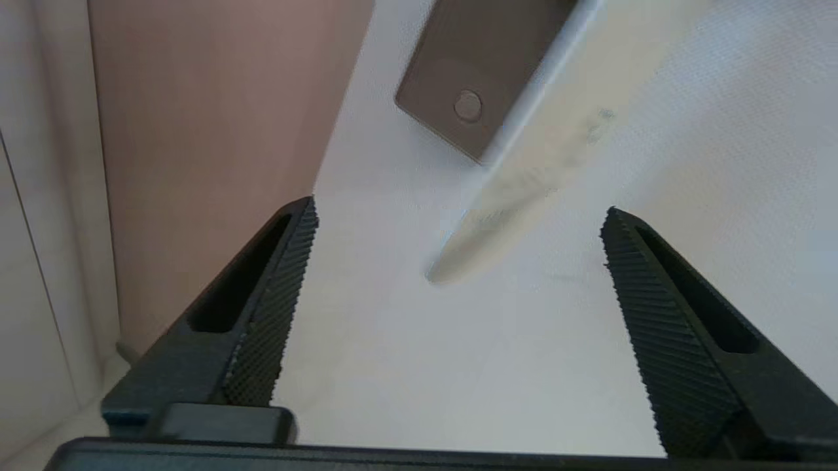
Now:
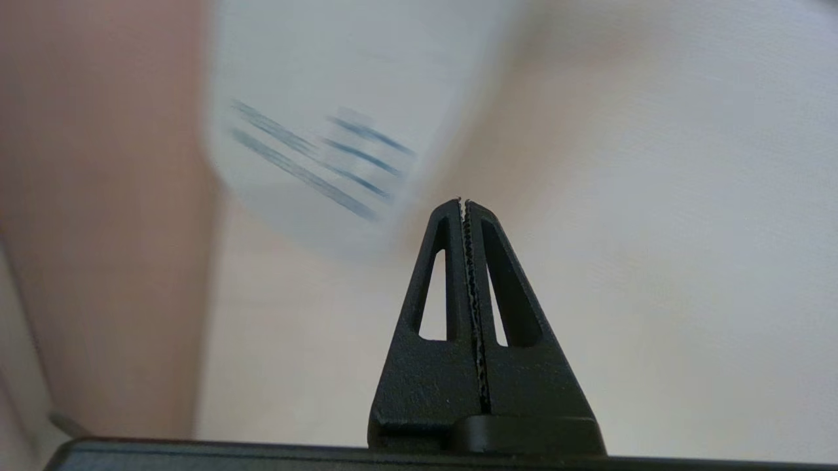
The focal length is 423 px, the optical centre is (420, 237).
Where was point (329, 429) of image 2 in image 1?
[399, 375]
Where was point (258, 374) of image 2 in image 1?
[339, 314]
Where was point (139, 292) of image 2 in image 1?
[227, 229]
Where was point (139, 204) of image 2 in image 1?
[245, 142]
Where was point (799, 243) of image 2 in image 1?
out of view
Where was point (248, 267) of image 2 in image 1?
[352, 203]
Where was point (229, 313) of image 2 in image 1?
[322, 249]
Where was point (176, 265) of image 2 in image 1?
[269, 205]
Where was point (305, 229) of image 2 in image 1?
[420, 168]
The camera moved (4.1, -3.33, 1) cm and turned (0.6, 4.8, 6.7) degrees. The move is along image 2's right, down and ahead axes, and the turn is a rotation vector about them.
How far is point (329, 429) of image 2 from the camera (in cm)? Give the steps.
In image 1: (399, 375)
Lens distortion: small
With the camera's turn undone = (399, 375) rotated by (-0.6, -4.8, -6.7) degrees = (380, 384)
Disparity in x = 380 - 329 = 51 px
Pixels from centre = 380 - 420 = -40 px
Depth = (focal length * move right - pixels from centre * move ahead) / disparity = (423 * 4.1 - (-40) * 1) / 51 = (1734.3 - (-40)) / 51 = 1774.3 / 51 = 34.8 cm
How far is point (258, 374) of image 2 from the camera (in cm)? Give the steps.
In image 1: (339, 314)
Lens distortion: small
With the camera's turn undone = (339, 314) rotated by (-0.6, -4.8, -6.7) degrees = (312, 331)
Disparity in x = 312 - 258 = 54 px
Pixels from centre = 312 - 420 = -108 px
Depth = (focal length * move right - pixels from centre * move ahead) / disparity = (423 * 4.1 - (-108) * 1) / 54 = (1734.3 - (-108)) / 54 = 1842.3 / 54 = 34.1 cm
